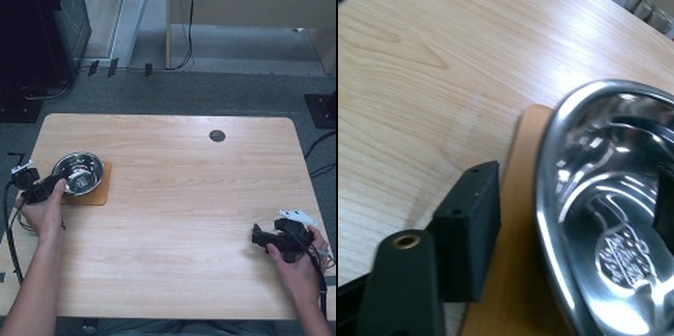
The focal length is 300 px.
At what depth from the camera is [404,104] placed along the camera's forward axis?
14.6 cm

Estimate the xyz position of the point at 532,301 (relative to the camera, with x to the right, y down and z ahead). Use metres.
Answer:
(0.010, 0.051, 0.116)

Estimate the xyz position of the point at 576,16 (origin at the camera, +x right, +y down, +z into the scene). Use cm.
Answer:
(5.9, -12.7, 24.7)

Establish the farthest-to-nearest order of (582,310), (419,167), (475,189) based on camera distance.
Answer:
(419,167)
(475,189)
(582,310)

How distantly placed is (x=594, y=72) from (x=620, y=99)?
10.5 centimetres

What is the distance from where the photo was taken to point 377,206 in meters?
0.120

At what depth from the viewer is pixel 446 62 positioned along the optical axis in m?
0.168

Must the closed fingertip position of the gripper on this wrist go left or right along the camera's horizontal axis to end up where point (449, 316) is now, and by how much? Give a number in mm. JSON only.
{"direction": "left", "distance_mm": 46}

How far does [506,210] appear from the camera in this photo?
132 mm

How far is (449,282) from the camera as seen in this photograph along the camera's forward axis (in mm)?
74

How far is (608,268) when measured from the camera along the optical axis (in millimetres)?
119

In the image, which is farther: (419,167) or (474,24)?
(474,24)

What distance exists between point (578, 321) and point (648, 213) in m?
0.099

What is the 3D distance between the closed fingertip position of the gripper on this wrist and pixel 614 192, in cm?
4.6

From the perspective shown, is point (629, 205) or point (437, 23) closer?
point (629, 205)

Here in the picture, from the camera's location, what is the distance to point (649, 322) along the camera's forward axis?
0.107m

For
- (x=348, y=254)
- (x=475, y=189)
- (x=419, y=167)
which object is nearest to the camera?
(x=475, y=189)

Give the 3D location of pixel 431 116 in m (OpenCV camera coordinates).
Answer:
(-0.034, -0.024, 0.147)

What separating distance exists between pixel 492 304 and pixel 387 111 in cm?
9.2

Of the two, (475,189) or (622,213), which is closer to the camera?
(475,189)

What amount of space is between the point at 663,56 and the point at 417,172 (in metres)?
0.262

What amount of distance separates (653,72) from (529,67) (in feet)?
0.435

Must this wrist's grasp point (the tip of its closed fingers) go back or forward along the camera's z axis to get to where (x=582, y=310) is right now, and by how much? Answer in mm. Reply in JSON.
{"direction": "back", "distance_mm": 50}

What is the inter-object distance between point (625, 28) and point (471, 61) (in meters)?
0.178

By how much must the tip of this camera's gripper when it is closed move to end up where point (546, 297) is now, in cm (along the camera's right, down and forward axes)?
(-1.1, 4.3, 0.7)

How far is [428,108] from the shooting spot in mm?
150

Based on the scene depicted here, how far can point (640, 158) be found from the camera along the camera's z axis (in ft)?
0.496
